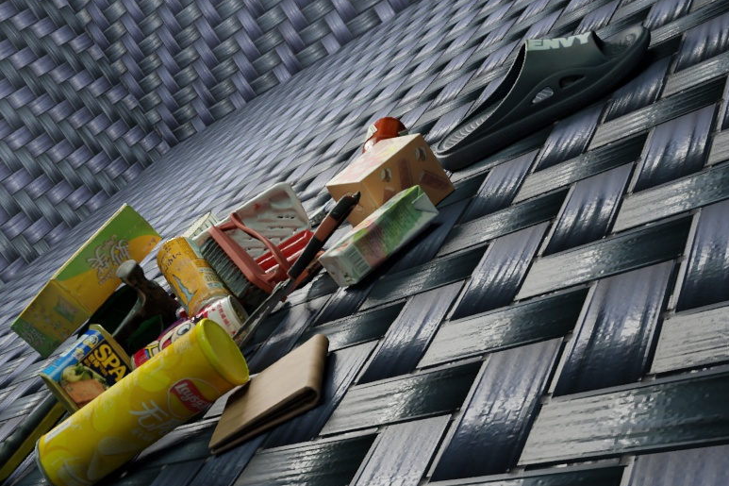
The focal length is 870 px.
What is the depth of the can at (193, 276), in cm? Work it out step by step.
Opposite edges: (166, 240), (209, 303)
Actual span ≈ 9.2 cm
Apparent span = √((209 - 166)² + (303 - 240)²) = 76 px
Distance from the camera = focal length · actual span / apparent span = 870 · 9.2 / 76 = 105.3 cm
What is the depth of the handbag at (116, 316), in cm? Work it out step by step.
Opposite edges: (78, 334), (178, 305)
Actual span ≈ 13.7 cm
Apparent span = √((178 - 78)² + (334 - 305)²) = 104 px
Distance from the camera = focal length · actual span / apparent span = 870 · 13.7 / 104 = 114.6 cm
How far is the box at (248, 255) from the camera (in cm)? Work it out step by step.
Opposite edges: (217, 274), (301, 202)
Actual span ≈ 14.2 cm
Apparent span = √((301 - 217)² + (274 - 202)²) = 111 px
Distance from the camera = focal length · actual span / apparent span = 870 · 14.2 / 111 = 111.3 cm
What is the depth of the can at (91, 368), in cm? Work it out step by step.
Opposite edges: (53, 394), (117, 342)
Actual span ≈ 9.3 cm
Apparent span = √((117 - 53)² + (394 - 342)²) = 82 px
Distance from the camera = focal length · actual span / apparent span = 870 · 9.3 / 82 = 98.7 cm
